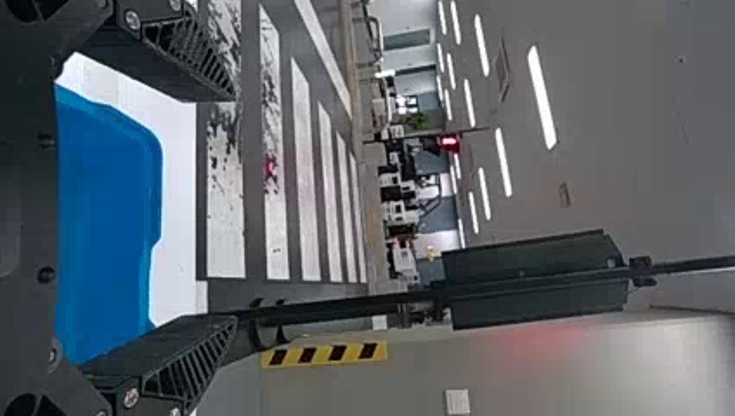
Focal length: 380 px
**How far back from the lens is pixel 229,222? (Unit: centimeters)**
216.2 centimeters.

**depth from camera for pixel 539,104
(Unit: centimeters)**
443.5 centimeters.

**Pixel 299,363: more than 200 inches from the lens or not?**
No.

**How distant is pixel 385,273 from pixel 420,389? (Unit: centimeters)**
486.4 centimeters.

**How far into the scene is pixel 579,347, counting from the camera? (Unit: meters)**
2.061 meters.

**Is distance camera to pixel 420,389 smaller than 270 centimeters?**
Yes.

